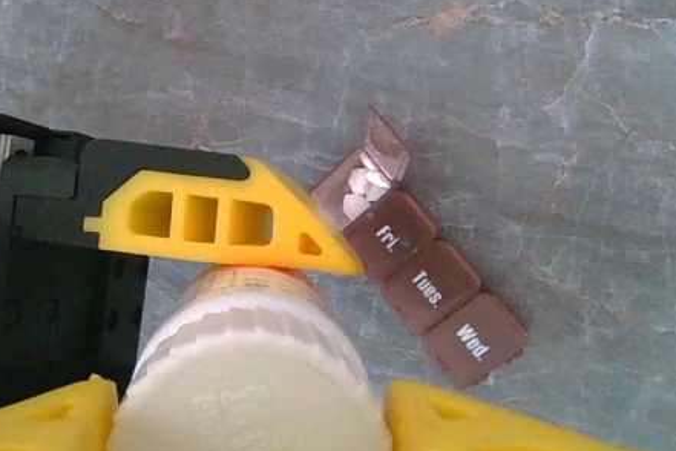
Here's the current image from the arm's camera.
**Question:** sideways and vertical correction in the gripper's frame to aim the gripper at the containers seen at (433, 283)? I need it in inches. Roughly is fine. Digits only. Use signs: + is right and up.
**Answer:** (3, -3)

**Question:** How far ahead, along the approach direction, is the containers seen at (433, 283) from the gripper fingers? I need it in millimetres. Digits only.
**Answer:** 149

